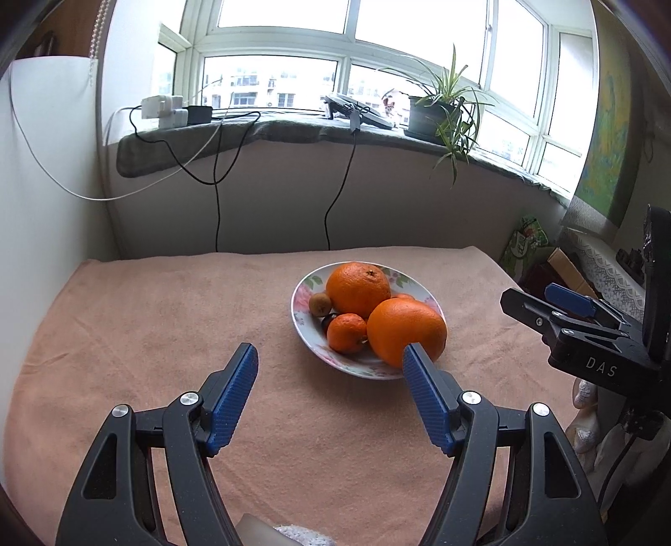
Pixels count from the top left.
[request] how far is the potted plant seen at (440, 114) from the floral bowl seen at (303, 336) in real life
In metres, please.
[reply] 0.535
[request] Could you estimate how far the brown kiwi seen at (319, 303) is from the camera? In metres, please.
[reply] 0.272
[request] what's the real distance the small mandarin seen at (346, 332) to the brown kiwi seen at (319, 303)
In metres, please.
[reply] 0.051
[request] Where along the depth axis is the potted plant seen at (440, 114), counting from the camera? In metres, please.
[reply] 0.444
[request] Looking at this photo, what's the depth of the floral bowl seen at (303, 336)? In metres, please.
[reply] 0.238
[request] Find the distance between the pink towel-covered table seen at (146, 336) and the camera. In metres, please.
[reply] 0.235
[request] Estimate how far the pink towel-covered table seen at (146, 336) lies from point (510, 333) in the physical scene. In metres, please.
[reply] 0.481
[request] How far away does the small mandarin seen at (346, 332) sit from the point where this was shot? In metres, please.
[reply] 0.235
